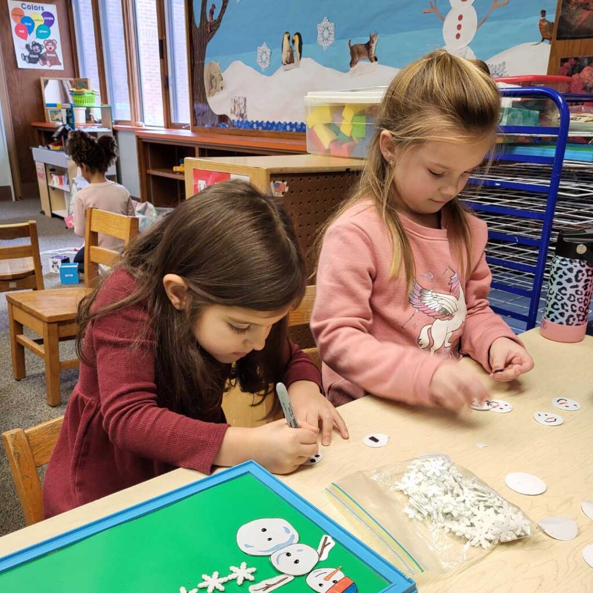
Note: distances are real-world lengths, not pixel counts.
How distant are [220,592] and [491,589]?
0.76ft

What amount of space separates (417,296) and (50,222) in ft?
15.8

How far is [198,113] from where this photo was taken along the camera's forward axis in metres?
3.82

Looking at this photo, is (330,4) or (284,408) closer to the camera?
(284,408)

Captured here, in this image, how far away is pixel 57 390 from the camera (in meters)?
2.01

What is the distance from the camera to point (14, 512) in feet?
4.78

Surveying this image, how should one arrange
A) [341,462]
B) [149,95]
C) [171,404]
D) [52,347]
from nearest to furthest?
[341,462]
[171,404]
[52,347]
[149,95]

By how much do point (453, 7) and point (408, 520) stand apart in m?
2.03

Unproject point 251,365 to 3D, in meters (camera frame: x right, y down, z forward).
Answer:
(-0.08, 0.12, 0.92)

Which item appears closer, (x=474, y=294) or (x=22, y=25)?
(x=474, y=294)

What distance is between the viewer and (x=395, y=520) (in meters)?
0.53

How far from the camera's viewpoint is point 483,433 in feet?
2.33

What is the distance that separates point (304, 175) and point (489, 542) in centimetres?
103

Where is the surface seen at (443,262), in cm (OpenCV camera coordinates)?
(28, -6, 99)

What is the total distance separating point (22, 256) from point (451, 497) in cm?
220

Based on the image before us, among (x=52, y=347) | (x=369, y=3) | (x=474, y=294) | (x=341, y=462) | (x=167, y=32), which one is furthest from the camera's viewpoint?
(x=167, y=32)

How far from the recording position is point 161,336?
732 millimetres

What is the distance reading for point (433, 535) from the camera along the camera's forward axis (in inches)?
20.1

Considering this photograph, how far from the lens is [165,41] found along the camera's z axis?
13.4 ft

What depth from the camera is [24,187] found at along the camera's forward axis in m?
6.07

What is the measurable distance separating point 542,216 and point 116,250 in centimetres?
191

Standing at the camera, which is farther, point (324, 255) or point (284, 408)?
point (324, 255)

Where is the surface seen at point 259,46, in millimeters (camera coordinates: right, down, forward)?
(-219, -1488, 3160)
